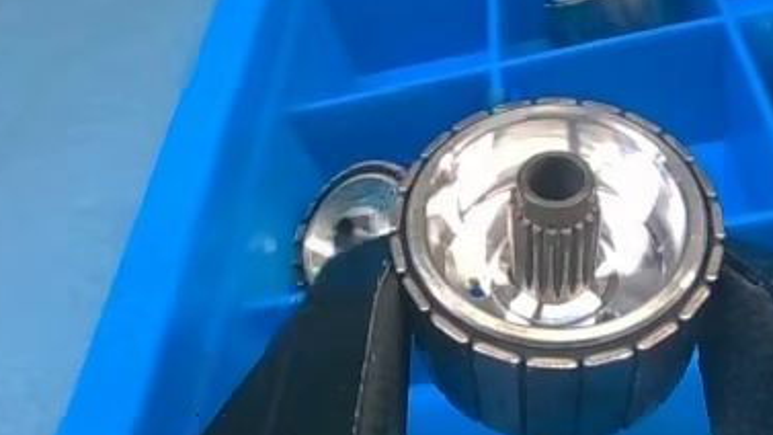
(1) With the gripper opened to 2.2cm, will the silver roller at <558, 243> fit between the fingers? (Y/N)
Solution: N
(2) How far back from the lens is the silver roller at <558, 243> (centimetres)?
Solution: about 8.7cm
